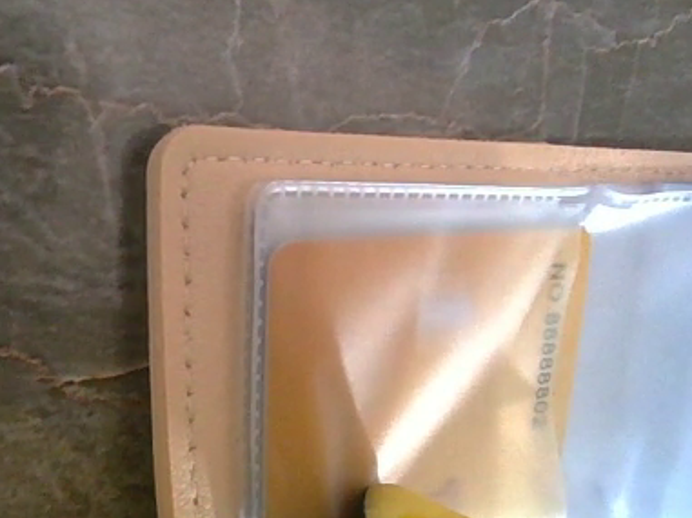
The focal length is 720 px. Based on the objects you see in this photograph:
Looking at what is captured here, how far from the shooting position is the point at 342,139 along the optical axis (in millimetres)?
86

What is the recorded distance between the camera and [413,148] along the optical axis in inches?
3.60

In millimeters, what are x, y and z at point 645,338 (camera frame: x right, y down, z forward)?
(47, 13, 120)

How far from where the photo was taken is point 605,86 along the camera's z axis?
4.32 inches

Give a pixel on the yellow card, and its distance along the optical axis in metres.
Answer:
(415, 338), 0.095 metres

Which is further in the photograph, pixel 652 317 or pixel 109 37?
pixel 652 317

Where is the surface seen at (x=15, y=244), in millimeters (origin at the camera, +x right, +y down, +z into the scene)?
(-34, -2, 70)

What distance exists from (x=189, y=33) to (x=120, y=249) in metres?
0.024

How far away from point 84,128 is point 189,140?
0.011m

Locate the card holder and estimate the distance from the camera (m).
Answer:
(202, 375), 0.080 m

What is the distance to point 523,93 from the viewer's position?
10.2 cm

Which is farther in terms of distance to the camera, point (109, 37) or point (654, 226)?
point (654, 226)

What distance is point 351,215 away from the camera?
87 millimetres

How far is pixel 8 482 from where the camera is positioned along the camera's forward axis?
0.073 meters

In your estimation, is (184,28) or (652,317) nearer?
(184,28)

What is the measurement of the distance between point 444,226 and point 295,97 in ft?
0.086

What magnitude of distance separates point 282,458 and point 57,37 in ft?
0.178

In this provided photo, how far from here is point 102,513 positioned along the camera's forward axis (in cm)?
8.0

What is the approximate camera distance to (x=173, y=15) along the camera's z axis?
7.4cm
